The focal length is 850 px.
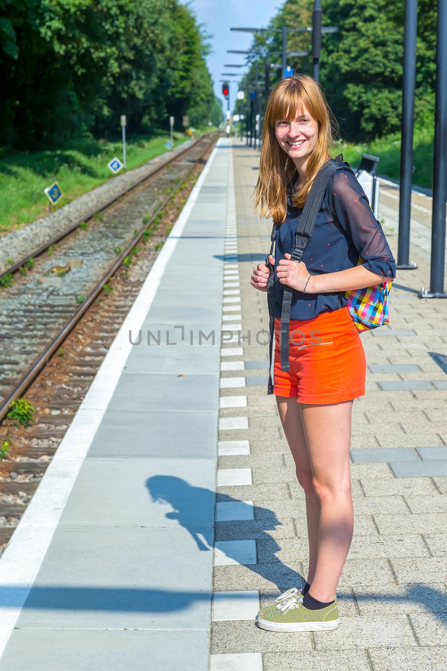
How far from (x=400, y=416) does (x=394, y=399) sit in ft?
1.36

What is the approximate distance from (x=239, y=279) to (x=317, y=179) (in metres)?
9.76

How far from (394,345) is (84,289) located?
18.1 feet

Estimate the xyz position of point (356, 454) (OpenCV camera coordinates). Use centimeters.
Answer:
(84, 75, 538)

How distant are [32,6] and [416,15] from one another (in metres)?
16.5

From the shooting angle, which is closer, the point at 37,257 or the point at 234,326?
the point at 234,326

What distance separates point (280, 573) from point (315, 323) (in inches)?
56.3

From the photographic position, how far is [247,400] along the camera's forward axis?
6742 mm

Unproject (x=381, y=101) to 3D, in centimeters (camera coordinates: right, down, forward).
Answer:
(1037, -1532, 5572)

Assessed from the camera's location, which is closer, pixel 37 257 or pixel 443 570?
pixel 443 570

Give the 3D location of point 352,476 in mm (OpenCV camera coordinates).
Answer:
(756, 829, 5004)

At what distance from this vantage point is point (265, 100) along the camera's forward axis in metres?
3.77

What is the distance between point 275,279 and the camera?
3105 millimetres

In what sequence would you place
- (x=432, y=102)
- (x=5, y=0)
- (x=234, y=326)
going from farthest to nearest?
(x=432, y=102) > (x=5, y=0) > (x=234, y=326)

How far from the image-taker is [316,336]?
3.02 meters

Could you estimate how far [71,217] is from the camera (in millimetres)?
22375

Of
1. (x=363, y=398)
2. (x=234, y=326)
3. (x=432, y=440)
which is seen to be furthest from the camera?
(x=234, y=326)

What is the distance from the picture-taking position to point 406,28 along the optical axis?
11641 millimetres

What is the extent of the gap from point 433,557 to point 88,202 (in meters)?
23.4

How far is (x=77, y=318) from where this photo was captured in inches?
390

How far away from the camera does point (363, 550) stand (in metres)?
4.08

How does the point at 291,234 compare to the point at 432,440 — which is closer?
the point at 291,234

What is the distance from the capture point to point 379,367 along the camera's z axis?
24.6 feet
